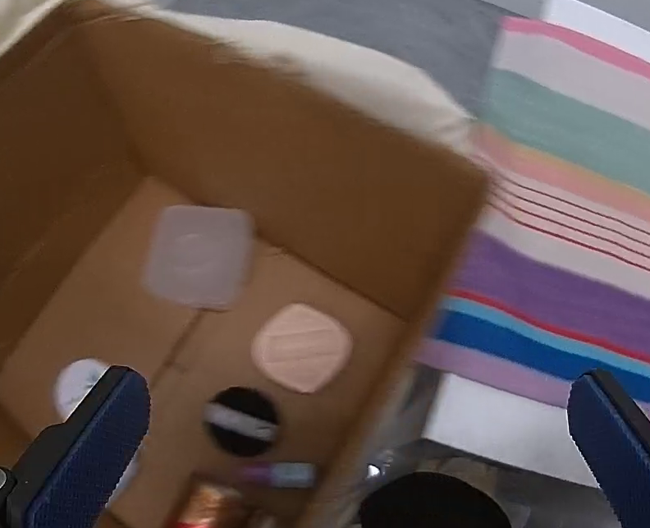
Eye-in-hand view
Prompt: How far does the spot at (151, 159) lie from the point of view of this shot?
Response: 422 mm

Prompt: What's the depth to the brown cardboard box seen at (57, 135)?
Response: 334 mm

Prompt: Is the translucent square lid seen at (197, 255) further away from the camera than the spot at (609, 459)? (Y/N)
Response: Y

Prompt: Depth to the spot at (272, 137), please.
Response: 286 mm

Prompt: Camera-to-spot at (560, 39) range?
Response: 482 mm

